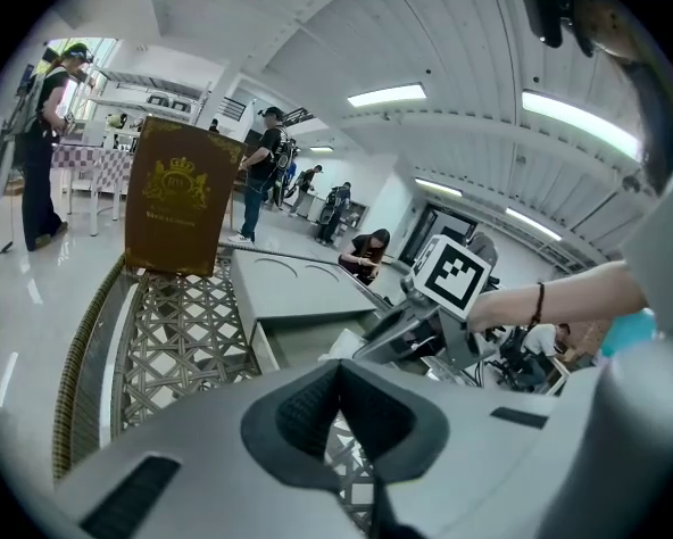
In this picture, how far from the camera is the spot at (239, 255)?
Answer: It's roughly 0.279 m from the lens.
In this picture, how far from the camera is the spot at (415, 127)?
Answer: It's roughly 2.390 m from the lens.
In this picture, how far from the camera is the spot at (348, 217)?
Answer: It's roughly 4.225 m from the lens.
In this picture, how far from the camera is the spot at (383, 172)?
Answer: It's roughly 3.780 m from the lens.
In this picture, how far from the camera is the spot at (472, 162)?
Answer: It's roughly 2.385 m from the lens.
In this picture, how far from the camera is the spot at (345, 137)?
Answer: It's roughly 3.499 m from the lens.
